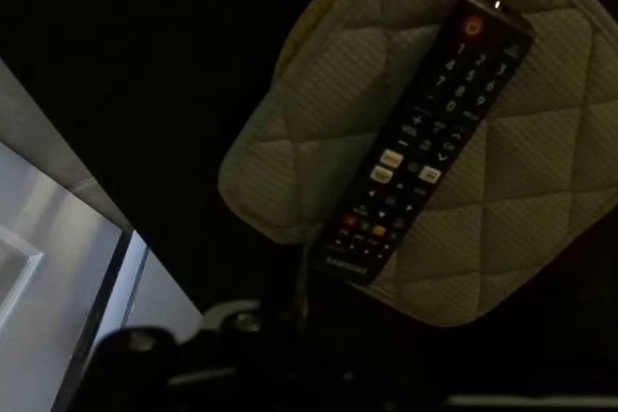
Query: please estimate depth for the black remote control at (484, 39)
Result: 27.0 cm.
Query: How long is the black remote control at (484, 39), as best you can tell?
Result: 16.2 cm.
